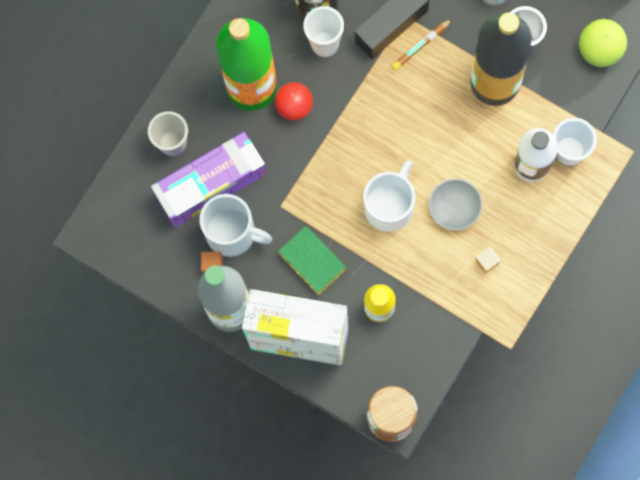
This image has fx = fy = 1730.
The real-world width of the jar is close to 0.08 metres.
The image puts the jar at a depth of 2.80 metres.
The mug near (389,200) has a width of 0.09 metres.
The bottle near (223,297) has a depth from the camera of 2.74 metres.
